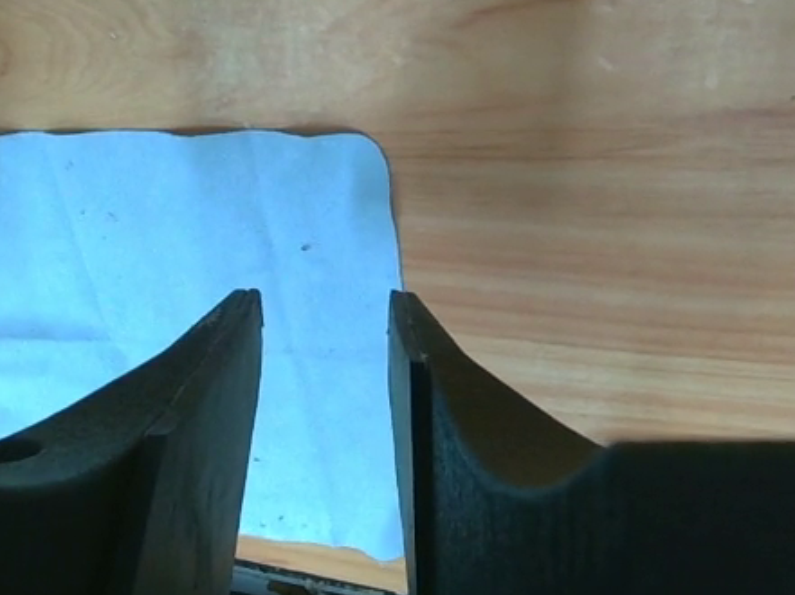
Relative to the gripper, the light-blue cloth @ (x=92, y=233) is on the left.
